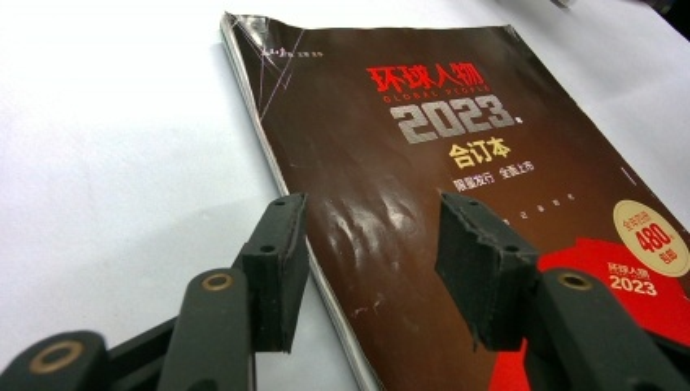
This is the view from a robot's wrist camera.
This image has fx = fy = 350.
Out of the spot at (516, 290) and the spot at (583, 49), closest to the camera is the spot at (516, 290).
The range from the camera to the thick dark book at (456, 181) is 0.16 m.
From the look of it, the spot at (459, 354) is 0.12 m from the camera.
